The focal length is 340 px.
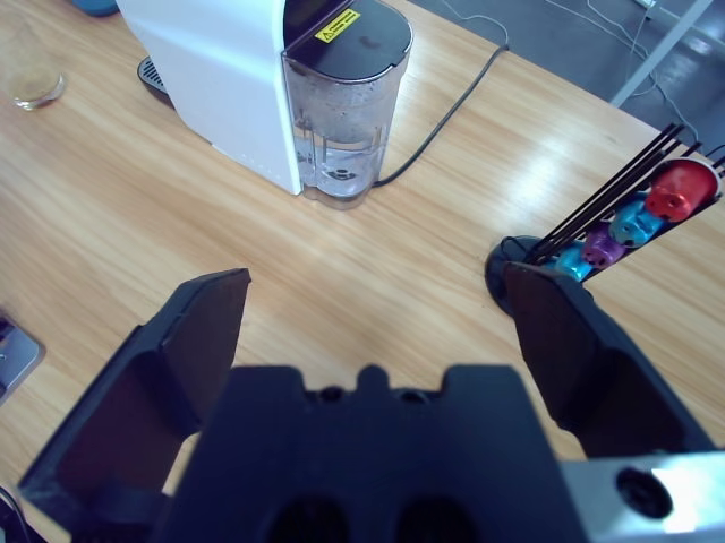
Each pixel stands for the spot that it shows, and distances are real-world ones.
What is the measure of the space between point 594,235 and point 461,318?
14.8cm

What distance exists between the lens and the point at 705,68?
78.74 inches

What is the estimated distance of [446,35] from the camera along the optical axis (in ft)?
1.74

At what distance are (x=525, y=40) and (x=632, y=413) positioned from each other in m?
2.37

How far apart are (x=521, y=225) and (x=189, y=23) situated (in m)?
0.39

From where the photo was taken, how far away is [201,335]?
0.09m

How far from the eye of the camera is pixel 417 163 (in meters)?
0.43

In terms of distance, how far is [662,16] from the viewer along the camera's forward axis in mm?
2119

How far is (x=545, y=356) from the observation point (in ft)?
0.31

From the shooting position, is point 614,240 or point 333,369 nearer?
point 614,240

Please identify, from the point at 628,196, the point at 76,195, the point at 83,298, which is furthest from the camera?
the point at 76,195

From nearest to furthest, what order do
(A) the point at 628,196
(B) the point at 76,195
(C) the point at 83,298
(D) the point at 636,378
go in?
(D) the point at 636,378
(A) the point at 628,196
(C) the point at 83,298
(B) the point at 76,195

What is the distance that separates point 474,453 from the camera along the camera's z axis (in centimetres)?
4.7

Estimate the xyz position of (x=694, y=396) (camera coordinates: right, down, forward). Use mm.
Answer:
(351, 119, 355)

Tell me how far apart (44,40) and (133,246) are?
1.268ft

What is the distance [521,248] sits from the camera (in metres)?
0.39

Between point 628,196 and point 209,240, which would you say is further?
point 209,240

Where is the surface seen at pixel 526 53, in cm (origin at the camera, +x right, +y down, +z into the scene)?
(82.3, -124.9, 177.8)

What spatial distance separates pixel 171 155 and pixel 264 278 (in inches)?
7.79

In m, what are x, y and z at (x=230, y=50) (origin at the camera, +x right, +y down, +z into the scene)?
(-0.110, -0.184, 0.259)

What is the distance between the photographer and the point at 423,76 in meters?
0.49

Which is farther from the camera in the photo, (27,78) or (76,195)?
(27,78)

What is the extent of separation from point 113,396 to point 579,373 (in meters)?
0.10
